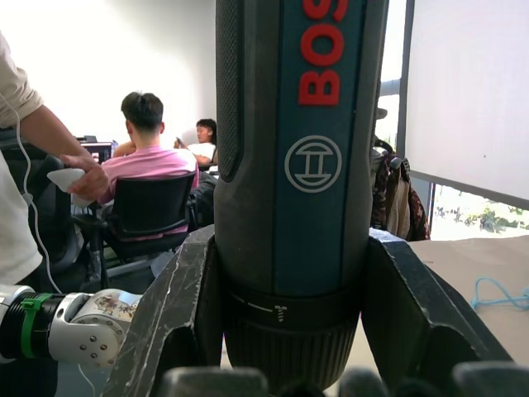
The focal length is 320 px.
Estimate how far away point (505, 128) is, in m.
0.946
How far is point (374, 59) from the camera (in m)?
0.062
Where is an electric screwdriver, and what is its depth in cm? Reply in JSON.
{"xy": [298, 61], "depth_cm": 5.8}
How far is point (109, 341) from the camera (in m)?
0.281
